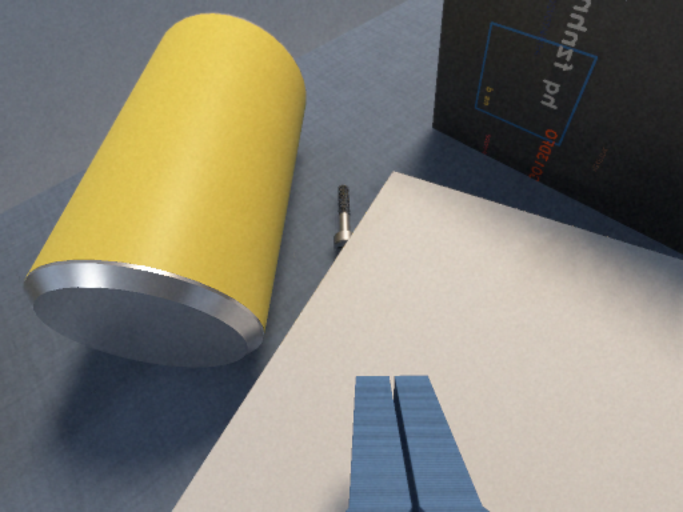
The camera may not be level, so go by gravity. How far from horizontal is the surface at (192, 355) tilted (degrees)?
~90°
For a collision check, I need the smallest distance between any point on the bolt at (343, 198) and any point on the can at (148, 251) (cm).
~2.1 centimeters
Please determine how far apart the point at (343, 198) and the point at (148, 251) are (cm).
~9.4 centimeters
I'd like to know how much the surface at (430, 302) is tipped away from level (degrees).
~0°
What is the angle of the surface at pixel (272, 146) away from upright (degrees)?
~22°
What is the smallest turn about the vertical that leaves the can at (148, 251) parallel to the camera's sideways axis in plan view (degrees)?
~86°
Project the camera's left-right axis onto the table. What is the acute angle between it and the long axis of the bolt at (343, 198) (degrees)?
~89°
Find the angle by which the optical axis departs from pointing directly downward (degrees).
~34°
